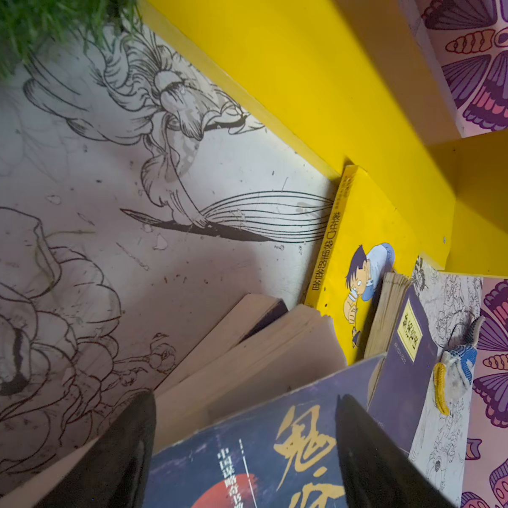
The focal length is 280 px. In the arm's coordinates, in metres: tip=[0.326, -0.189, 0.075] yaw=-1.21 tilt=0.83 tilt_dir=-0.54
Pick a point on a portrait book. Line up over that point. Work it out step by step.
Portrait book: at (250, 462)
Going straight down, the gripper lands at: (183, 374)
Error right in the image ≈ 0.021 m
Error up in the image ≈ -0.033 m
Image right, in the arm's axes = (cos(yaw), sin(yaw)) = (cos(-1.21), sin(-1.21)) = (0.353, -0.936)
Image up, in the arm's axes = (-sin(yaw), cos(yaw)) = (0.936, 0.353)
Move = error right · image right + error up · image up = 0.021 · (0.353, -0.936) + (-0.033) · (0.936, 0.353) = (-0.023, -0.031) m
New position = tip + move = (0.326, -0.189) + (-0.023, -0.031) = (0.303, -0.220) m
Distance to move = √((-0.023)² + (-0.031)²) = 0.039 m
Lined up already (within 0.02 m)? 0.039 ≥ 0.02, so no
